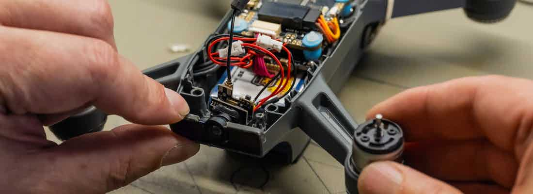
Distance of the black wire at 230,47 from the lens? 38.8cm
How far does the camera sit from the wire bundle at 250,60? 41.1cm
Calculate the distance from the black wire at 230,47 to pixel 467,142. 11.6cm
